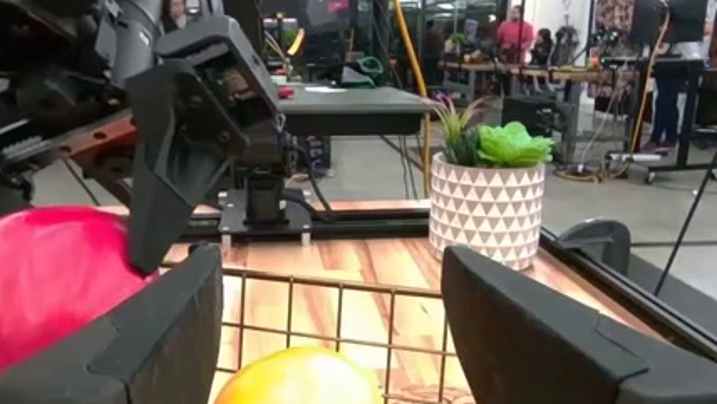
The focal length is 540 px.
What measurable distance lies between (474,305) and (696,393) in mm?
41

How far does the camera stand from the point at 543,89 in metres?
5.079

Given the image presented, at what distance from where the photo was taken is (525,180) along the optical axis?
2.055 feet

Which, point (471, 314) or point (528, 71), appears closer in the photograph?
point (471, 314)

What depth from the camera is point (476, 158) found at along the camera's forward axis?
64.3cm

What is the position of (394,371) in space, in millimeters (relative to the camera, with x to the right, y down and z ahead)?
(28, 137, 457)

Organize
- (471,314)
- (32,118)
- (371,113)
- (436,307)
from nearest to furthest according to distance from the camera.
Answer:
(471,314) → (32,118) → (436,307) → (371,113)

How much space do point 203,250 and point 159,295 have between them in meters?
0.023

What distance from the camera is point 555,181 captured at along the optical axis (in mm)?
4203

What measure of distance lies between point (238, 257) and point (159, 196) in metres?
0.475

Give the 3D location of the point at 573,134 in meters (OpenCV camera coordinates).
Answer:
(1.728, -0.552, 4.625)

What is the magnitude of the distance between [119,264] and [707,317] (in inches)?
99.32

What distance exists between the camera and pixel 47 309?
16.6cm

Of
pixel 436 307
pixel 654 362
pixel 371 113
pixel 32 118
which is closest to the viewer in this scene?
pixel 654 362

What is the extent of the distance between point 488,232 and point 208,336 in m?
0.573

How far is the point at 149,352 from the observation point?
0.204 ft

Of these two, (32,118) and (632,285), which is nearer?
(32,118)

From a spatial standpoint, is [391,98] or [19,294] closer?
[19,294]

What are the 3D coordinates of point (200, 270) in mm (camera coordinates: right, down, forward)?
(-27, 11, 89)

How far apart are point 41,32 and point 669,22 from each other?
4.796 metres

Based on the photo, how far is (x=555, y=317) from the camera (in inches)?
3.05

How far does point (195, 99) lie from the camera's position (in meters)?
0.217

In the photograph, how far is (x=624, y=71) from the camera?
451.8cm
